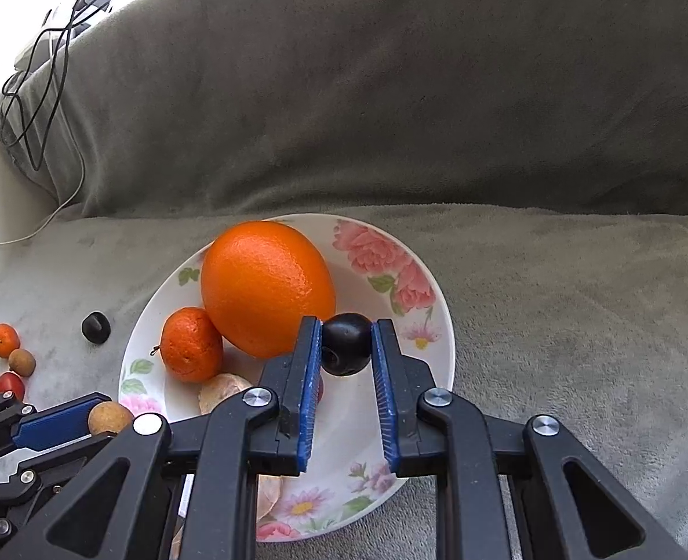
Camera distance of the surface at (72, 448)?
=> 3.9 inches
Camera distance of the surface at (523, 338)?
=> 6.5 inches
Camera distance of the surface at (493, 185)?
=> 8.9 inches
